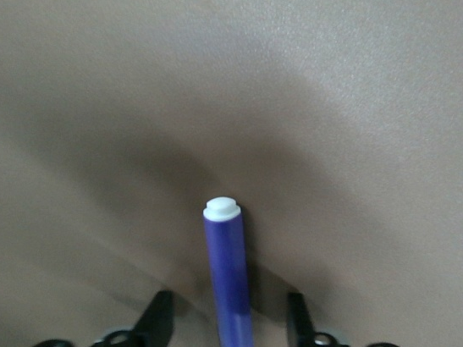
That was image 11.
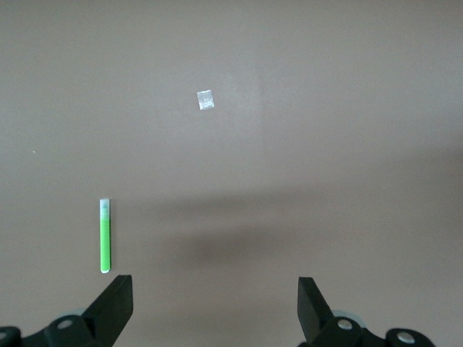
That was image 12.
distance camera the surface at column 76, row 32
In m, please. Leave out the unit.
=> 0.447
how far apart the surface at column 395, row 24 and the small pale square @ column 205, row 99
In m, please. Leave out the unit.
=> 0.334
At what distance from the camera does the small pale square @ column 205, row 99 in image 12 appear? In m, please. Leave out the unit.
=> 0.465
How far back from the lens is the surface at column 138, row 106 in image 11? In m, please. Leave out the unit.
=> 0.122
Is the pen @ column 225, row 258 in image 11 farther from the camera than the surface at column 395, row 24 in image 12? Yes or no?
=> no
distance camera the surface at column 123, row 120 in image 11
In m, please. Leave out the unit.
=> 0.124
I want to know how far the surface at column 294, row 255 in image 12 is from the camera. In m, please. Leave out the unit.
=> 0.504
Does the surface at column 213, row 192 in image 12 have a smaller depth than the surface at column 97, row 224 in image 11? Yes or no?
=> no
